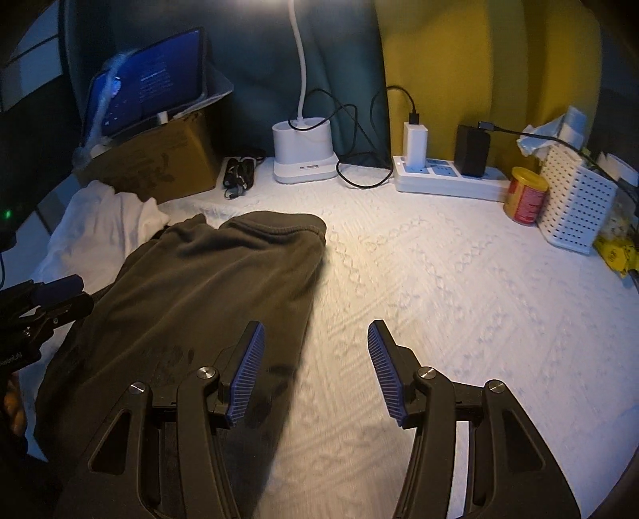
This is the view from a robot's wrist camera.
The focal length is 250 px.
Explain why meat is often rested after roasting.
Resting lets the juices settle back through the meat so that less is lost when it is cut.

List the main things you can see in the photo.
Dark folded garment, white textured cloth, cardboard box, phone-like screen, lamp base, power strip, yellow-lidded container, white basket, black gripper jaws

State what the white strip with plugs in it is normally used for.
It is used to supply electricity to several plugged-in devices at once.

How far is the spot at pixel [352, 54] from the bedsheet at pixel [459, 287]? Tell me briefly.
About 324 millimeters apart.

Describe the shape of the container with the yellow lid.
Short cylinder

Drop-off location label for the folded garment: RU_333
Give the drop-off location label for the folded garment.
The drop-off location label for the folded garment is RU_333.

